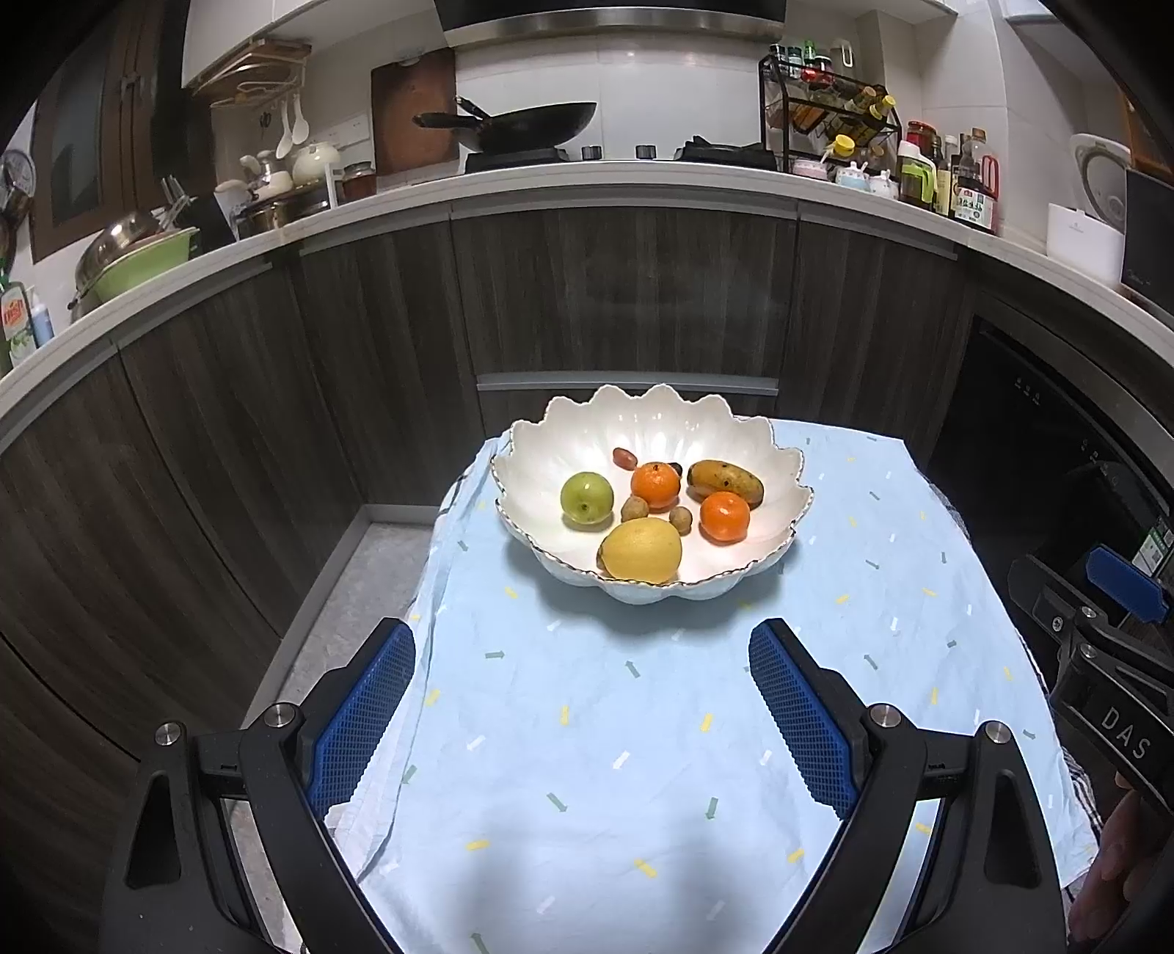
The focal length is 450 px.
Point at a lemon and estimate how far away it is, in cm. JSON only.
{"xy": [642, 548], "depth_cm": 32.8}
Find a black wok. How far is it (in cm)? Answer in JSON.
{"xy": [540, 127], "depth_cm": 67.7}
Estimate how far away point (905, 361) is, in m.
0.694
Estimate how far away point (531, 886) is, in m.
0.186
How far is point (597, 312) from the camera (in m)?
0.733
